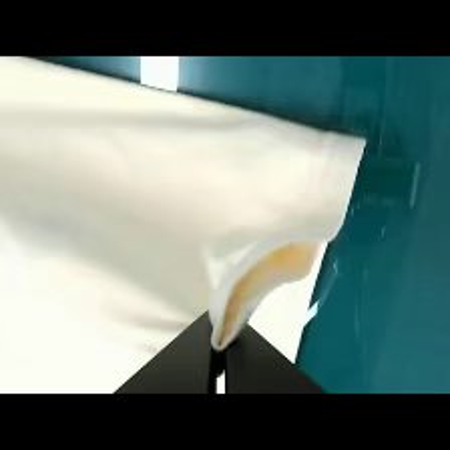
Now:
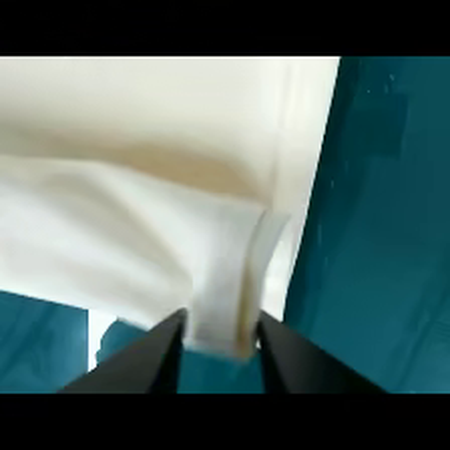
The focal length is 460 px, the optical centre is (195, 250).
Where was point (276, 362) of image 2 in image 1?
on the gripper
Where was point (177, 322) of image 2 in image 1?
on the gripper
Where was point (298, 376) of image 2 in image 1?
on the gripper
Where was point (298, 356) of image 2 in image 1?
on the gripper
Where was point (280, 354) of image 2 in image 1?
on the gripper
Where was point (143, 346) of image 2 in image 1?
on the gripper
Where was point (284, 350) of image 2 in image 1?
on the gripper
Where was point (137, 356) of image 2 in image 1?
on the gripper
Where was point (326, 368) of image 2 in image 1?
on the gripper
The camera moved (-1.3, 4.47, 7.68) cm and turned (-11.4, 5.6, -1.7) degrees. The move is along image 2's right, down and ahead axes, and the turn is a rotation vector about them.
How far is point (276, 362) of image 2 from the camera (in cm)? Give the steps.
In image 1: it moves with the camera, so can't triangulate
Depth by eye ≈ 13.6 cm
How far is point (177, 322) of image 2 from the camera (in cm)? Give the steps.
In image 1: it moves with the camera, so can't triangulate
Depth by eye ≈ 15.1 cm
